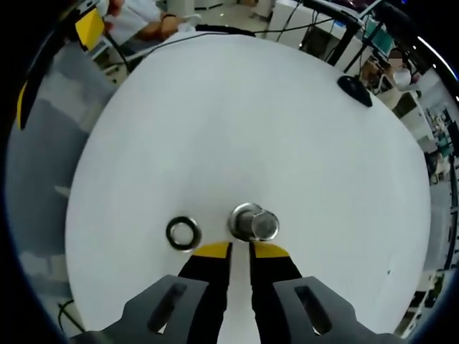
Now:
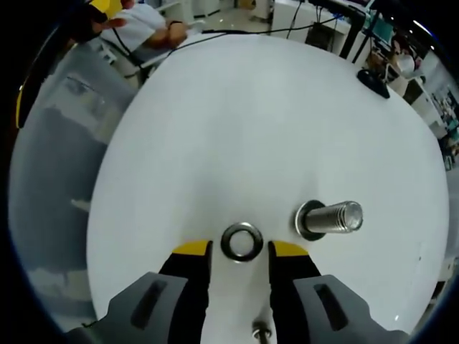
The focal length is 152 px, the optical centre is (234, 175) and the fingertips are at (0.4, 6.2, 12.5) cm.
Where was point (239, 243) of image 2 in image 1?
[179, 233]
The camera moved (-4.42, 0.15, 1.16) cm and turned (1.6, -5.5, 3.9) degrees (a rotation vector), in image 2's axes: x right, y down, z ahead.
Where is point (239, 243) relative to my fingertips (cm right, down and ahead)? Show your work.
Match in image 1: (179, 233)
Lens distortion: too large to triangulate
Depth ~ 12.0 cm
Right of the camera ~ 0.4 cm
Down from the camera ~ 5.8 cm
Offset = (right, down, depth) - fingertips = (0.4, 5.8, 12.0) - (0.4, 6.2, 12.5) = (0.0, -0.4, -0.5) cm
If I closed now, would that point be between the fingertips? yes
